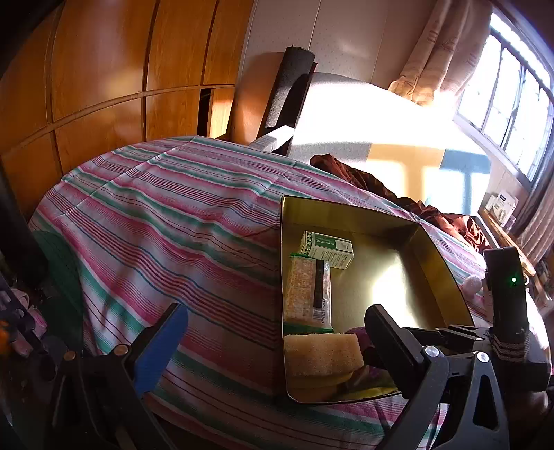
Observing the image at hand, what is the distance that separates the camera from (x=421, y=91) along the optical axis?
0.714 meters

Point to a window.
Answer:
(512, 104)

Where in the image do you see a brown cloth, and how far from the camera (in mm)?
[381, 187], 574 mm

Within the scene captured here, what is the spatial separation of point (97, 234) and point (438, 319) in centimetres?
56.5

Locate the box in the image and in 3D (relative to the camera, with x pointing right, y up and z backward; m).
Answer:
[327,249], at (0.070, -0.010, -0.279)

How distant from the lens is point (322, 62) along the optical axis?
87.8 centimetres

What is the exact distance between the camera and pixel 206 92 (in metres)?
0.881

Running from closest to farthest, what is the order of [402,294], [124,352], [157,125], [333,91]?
[124,352]
[402,294]
[157,125]
[333,91]

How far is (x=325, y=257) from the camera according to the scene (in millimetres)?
286

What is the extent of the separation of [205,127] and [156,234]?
981 mm

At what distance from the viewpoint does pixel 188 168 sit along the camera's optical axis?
448 mm

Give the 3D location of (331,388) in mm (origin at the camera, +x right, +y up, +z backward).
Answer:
(56, -148, -173)

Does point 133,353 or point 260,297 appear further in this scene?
point 260,297

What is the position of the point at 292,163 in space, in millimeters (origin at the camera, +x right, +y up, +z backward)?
(45, 208, -538)

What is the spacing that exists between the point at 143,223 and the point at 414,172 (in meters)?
1.108

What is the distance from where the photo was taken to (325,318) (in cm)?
20.8

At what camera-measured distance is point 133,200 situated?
32.0 cm

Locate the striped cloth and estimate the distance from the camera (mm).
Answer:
(173, 222), 310 mm

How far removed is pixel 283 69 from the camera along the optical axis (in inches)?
34.60

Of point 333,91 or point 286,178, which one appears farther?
point 333,91

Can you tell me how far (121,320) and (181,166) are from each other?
0.389 m
